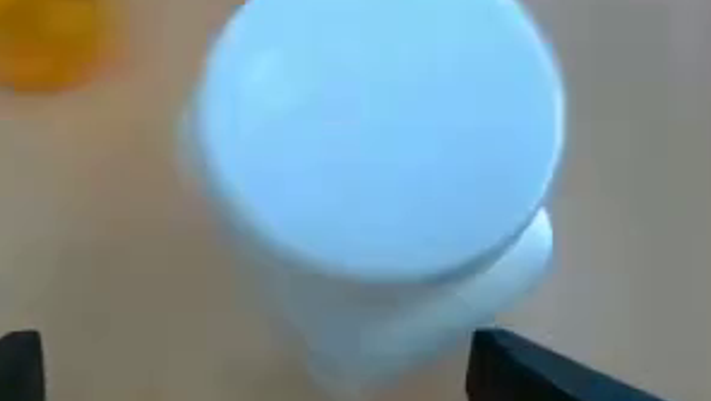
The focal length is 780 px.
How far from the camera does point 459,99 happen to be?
0.094m

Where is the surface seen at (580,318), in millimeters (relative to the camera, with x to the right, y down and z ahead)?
(43, 23, 164)

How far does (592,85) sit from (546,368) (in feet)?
0.316

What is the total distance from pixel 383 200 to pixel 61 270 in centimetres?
9.6

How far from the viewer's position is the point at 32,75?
16.5 cm

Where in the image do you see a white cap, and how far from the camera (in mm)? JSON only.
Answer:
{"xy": [385, 126], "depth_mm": 92}

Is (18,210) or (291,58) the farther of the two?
(18,210)

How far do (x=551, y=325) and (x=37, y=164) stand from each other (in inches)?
4.43

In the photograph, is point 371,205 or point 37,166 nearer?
point 371,205

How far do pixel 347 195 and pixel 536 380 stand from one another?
0.102 ft

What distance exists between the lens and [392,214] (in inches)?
3.51

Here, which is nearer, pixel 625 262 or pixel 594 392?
pixel 594 392

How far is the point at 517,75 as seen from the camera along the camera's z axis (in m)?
0.095

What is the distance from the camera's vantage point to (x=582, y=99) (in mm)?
178

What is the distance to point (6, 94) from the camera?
17.0 centimetres

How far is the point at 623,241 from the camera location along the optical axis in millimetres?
170

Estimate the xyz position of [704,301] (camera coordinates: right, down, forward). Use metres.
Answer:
(0.067, 0.020, 0.167)

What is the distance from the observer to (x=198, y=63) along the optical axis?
0.175 m
